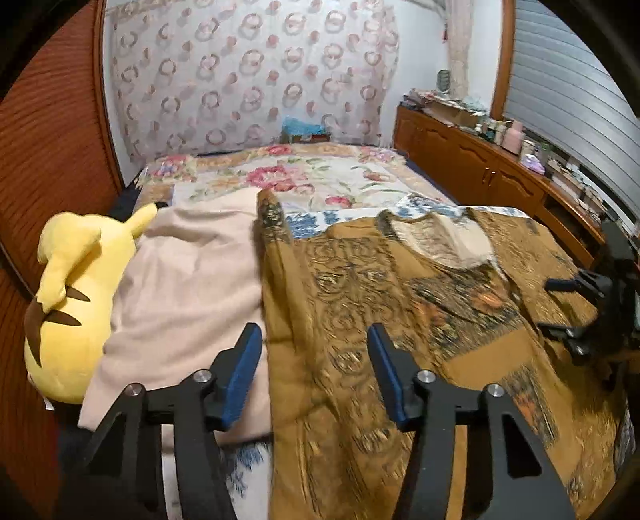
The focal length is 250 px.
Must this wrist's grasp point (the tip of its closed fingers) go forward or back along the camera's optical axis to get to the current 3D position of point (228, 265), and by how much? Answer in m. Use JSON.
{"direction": "forward", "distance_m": 0.037}

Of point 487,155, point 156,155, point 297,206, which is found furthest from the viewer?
point 156,155

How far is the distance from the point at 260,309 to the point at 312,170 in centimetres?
94.2

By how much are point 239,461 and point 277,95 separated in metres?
1.95

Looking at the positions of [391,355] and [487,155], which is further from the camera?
[487,155]

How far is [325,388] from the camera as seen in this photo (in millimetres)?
127

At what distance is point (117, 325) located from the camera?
0.449 ft

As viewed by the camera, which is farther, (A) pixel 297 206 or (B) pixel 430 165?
(B) pixel 430 165

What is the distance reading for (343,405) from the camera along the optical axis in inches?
5.09

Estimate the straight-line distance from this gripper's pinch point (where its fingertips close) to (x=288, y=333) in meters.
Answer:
0.02

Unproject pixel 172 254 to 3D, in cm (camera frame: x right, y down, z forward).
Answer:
(-11.4, -1.3, 17.8)

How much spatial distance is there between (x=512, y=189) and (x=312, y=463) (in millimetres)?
1523

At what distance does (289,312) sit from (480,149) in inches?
63.76

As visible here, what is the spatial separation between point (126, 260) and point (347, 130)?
188.4 centimetres

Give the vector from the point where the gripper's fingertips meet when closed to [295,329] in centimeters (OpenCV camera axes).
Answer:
(-1.0, -0.1, 0.7)

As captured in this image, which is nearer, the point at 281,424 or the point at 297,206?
the point at 281,424

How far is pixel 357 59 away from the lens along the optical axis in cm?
134.7

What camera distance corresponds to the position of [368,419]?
128mm

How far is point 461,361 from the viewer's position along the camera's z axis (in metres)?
0.16

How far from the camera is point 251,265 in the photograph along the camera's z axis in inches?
6.66

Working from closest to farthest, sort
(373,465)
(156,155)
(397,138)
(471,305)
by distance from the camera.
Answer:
(373,465) → (471,305) → (156,155) → (397,138)

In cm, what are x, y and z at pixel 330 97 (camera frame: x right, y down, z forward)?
(12.8, -131.7, 155.6)

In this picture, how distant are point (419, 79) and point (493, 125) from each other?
81.6 centimetres

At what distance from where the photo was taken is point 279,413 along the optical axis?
115mm

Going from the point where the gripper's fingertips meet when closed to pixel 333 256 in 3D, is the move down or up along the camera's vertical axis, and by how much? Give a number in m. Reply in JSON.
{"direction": "up", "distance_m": 0.047}

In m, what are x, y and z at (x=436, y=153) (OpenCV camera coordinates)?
(0.898, -0.858, 1.509)

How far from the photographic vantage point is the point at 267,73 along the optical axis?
1.32m
